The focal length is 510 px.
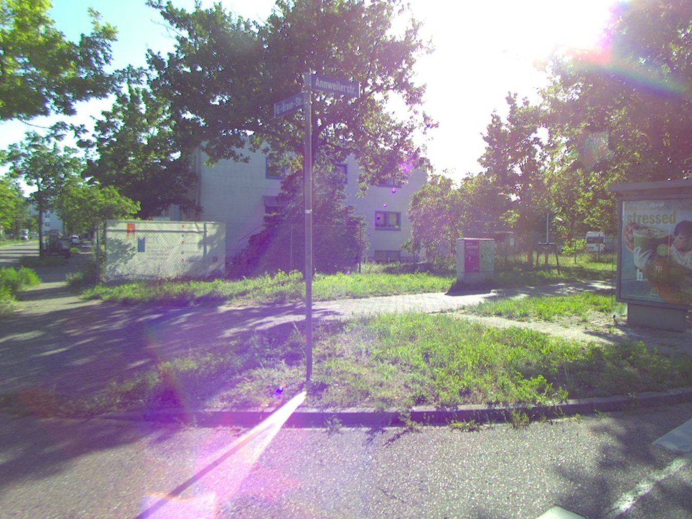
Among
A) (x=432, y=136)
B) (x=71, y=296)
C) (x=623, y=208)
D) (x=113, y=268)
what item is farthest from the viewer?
(x=432, y=136)

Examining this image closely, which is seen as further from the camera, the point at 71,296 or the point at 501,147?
the point at 501,147

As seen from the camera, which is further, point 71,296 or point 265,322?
point 71,296

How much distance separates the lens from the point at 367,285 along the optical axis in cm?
1265

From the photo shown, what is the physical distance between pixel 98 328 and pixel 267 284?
444cm

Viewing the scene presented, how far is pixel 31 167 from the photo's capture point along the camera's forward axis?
28.5 metres

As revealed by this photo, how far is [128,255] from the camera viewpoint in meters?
14.1

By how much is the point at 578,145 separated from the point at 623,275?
730 cm

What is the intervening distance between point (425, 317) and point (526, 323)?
1.69 m

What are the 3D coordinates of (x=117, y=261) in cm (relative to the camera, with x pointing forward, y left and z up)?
(1396, 618, -3)

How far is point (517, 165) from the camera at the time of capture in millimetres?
29038

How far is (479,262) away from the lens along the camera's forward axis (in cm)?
1557

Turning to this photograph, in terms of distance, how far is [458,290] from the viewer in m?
13.3

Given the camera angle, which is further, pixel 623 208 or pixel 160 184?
pixel 160 184

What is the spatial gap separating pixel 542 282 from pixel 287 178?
407 inches

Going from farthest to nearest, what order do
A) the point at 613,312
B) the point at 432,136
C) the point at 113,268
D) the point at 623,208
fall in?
the point at 432,136, the point at 113,268, the point at 613,312, the point at 623,208

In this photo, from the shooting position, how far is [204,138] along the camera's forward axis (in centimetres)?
1408

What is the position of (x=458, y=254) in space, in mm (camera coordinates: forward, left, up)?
(15282, -3383, 142)

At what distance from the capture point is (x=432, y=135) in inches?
584

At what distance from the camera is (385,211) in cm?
3341

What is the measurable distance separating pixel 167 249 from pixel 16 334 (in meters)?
7.44

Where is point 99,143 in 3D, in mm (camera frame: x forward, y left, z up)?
(27471, 13179, 6007)

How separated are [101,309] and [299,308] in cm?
348
